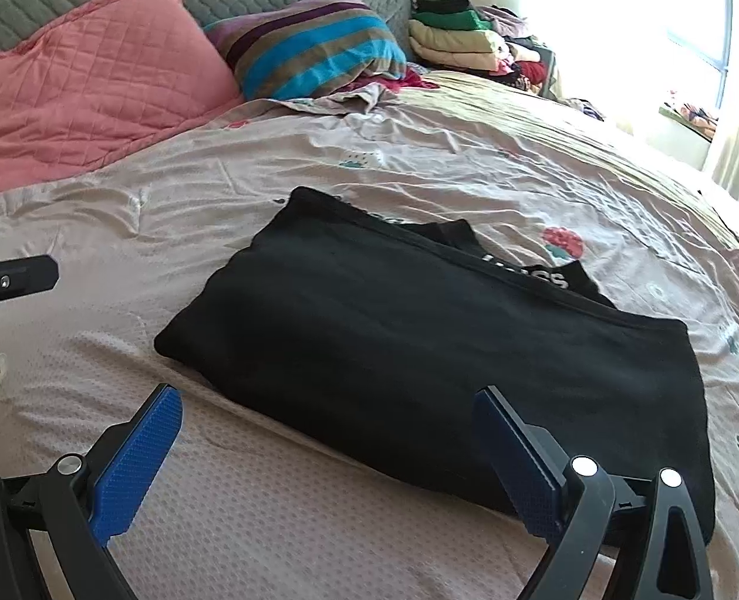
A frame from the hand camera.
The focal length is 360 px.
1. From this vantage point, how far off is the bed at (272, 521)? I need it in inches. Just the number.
5.9
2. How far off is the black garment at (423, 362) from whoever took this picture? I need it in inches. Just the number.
8.3
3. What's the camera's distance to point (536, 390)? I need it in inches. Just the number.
8.0
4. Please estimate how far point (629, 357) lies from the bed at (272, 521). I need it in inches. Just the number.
11.5
